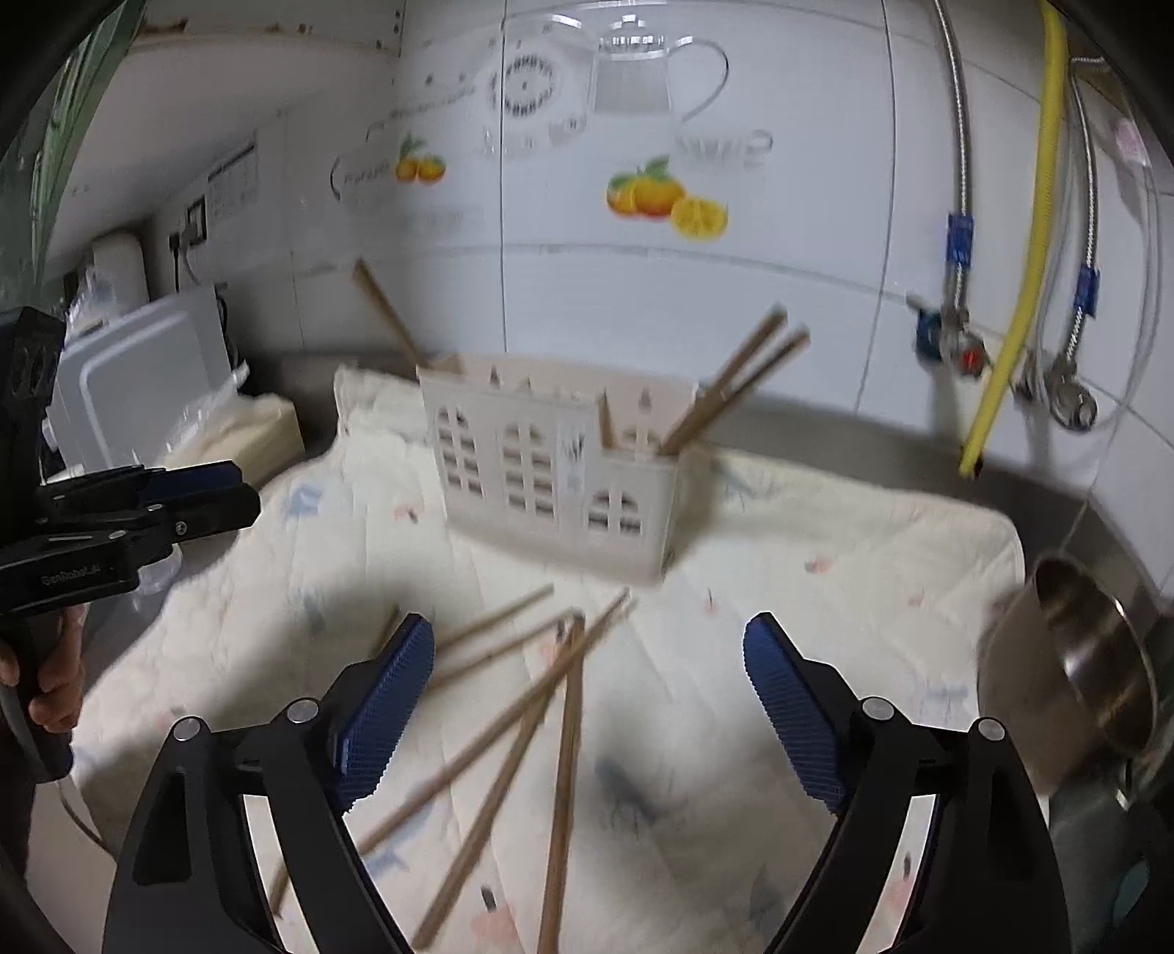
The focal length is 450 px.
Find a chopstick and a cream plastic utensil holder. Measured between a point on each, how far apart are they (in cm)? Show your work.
Chopstick: pixel (360, 276), depth ≈ 24.5 cm
Cream plastic utensil holder: pixel (548, 461), depth ≈ 29.1 cm
Offset across the image ≈ 17.5 cm
Depth offset = 29.1 - 24.5 = 4.6 cm
Straight-line distance = √(offset across the image² + depth offset²) = √(17.5² + 4.6²) = 18.1 cm
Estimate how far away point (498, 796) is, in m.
0.194
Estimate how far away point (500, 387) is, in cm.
27.3
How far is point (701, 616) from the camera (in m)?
0.304
